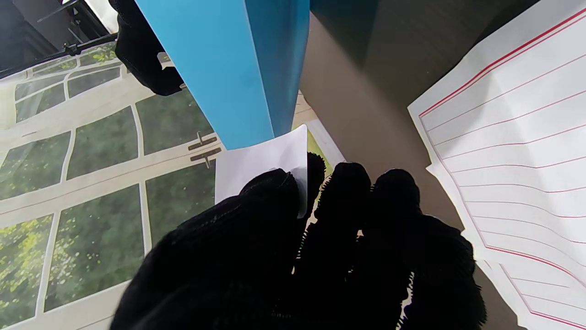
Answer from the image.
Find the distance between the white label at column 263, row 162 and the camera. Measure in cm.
12.5 cm from the camera.

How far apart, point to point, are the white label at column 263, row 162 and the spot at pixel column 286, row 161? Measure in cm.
Straight line: 1.5 cm.

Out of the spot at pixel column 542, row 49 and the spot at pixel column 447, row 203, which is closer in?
The spot at pixel column 542, row 49 is closer to the camera.

